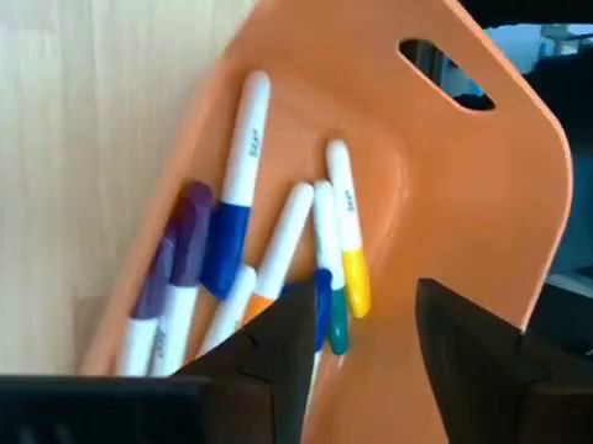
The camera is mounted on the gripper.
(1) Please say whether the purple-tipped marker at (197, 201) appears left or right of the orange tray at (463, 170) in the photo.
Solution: left
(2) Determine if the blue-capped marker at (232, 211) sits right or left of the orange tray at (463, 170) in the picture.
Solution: left
